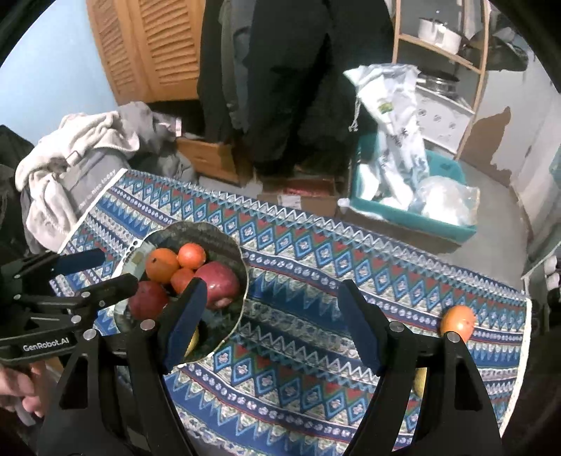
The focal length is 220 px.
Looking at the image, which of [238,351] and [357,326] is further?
[238,351]

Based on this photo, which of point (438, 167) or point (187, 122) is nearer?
point (438, 167)

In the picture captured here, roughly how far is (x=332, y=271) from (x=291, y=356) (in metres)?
0.14

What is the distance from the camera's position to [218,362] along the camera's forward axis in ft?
0.82

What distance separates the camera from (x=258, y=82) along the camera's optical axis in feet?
1.29

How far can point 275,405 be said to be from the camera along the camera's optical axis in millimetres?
205

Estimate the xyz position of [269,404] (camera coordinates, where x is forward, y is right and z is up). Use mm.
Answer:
(205, -2, -224)

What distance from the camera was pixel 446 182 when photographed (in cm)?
37.0

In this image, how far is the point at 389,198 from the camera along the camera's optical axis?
46.6 centimetres

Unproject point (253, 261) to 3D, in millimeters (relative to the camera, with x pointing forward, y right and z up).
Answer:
(349, -29, -55)

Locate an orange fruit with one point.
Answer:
(458, 322)

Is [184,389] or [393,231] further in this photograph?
[393,231]

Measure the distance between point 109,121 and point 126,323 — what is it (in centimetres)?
56.2

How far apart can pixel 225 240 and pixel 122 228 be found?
29.0 centimetres

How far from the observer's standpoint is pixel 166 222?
41.7cm

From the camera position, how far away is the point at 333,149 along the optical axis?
0.55 meters

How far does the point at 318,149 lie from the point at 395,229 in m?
0.31

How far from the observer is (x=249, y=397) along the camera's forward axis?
21.1cm
